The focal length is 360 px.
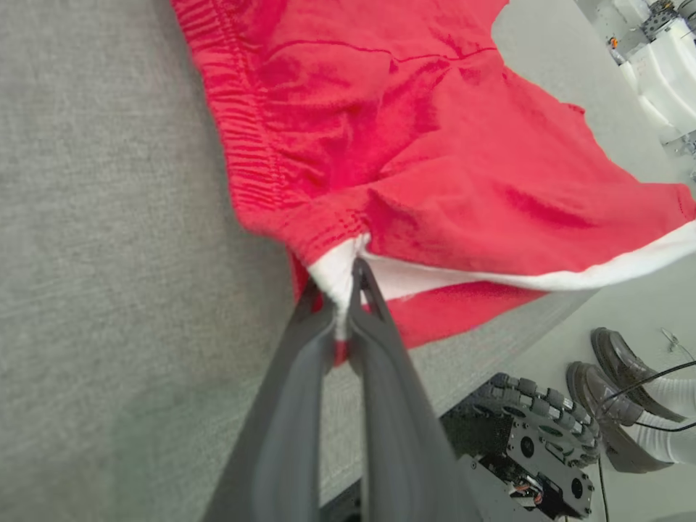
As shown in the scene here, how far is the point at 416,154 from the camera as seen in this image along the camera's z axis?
172 mm

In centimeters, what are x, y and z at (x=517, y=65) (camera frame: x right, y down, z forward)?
(13.8, -16.0, 28.6)

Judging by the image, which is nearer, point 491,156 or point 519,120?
point 491,156

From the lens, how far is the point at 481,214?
17.5 centimetres

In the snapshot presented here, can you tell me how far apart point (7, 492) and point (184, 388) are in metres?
0.052

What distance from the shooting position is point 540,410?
473 millimetres

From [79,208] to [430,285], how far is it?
0.451 feet

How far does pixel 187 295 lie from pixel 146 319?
15mm

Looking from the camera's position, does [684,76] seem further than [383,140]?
Yes

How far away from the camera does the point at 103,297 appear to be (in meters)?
0.108

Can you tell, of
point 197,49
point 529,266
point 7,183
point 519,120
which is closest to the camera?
point 7,183

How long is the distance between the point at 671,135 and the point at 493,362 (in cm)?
225.6

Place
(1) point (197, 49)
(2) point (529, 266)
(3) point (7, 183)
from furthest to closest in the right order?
(2) point (529, 266)
(1) point (197, 49)
(3) point (7, 183)

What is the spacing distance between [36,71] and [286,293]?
0.116m

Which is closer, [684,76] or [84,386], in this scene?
[84,386]

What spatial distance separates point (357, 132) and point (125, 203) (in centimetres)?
10.0

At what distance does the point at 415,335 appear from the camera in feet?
0.515

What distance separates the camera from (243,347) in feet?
0.423

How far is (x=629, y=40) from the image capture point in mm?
2216

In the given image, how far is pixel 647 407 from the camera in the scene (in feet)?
2.854

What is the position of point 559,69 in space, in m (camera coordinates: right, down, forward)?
(0.205, -0.186, 0.340)

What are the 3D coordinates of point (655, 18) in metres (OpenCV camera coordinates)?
(2.328, -1.830, 2.576)

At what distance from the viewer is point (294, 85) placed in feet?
0.465
